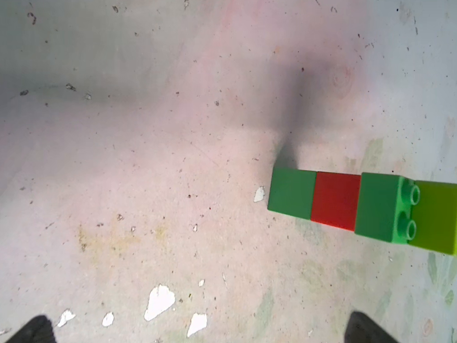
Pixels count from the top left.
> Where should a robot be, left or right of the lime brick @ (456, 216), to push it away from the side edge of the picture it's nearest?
right
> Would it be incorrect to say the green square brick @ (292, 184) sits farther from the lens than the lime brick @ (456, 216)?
no
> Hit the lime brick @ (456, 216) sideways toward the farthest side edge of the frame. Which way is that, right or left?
left
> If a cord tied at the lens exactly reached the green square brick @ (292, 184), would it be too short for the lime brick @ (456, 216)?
no
